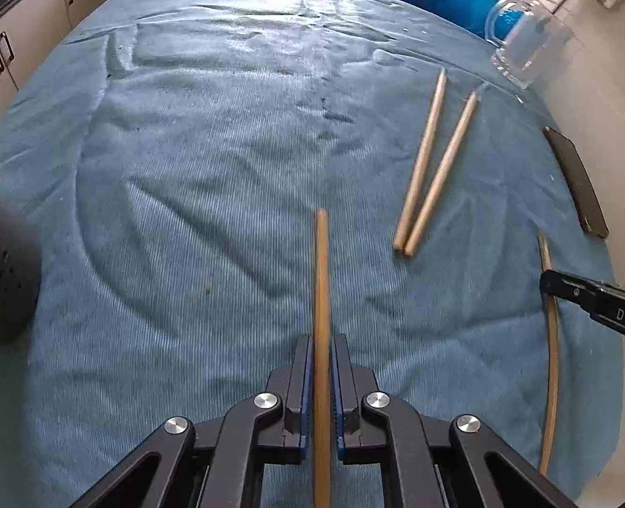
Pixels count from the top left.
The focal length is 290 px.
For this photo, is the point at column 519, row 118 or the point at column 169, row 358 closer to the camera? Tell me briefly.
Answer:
Closer: the point at column 169, row 358
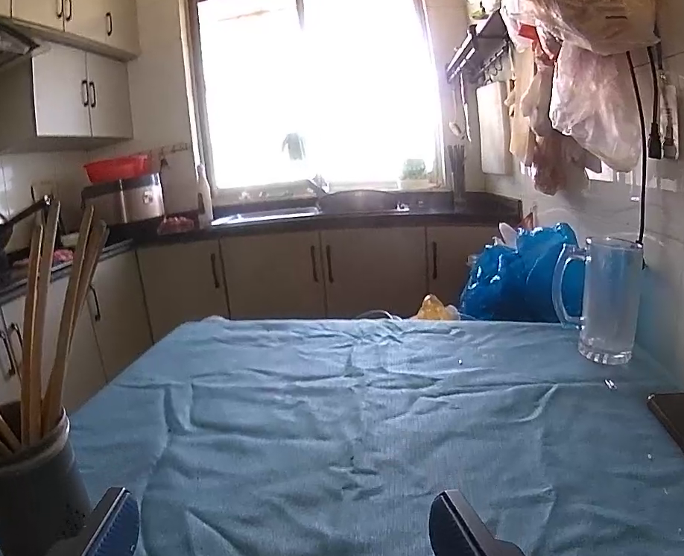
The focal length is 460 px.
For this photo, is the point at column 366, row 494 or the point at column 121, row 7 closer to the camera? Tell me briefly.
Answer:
Closer: the point at column 366, row 494
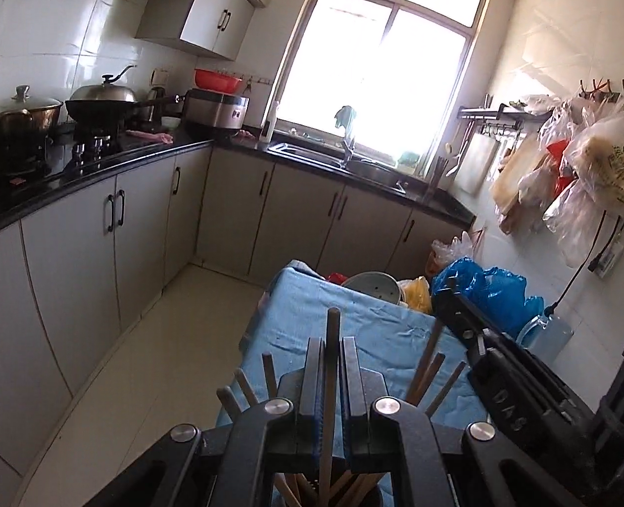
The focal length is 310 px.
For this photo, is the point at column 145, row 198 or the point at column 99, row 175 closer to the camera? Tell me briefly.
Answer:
Closer: the point at column 99, row 175
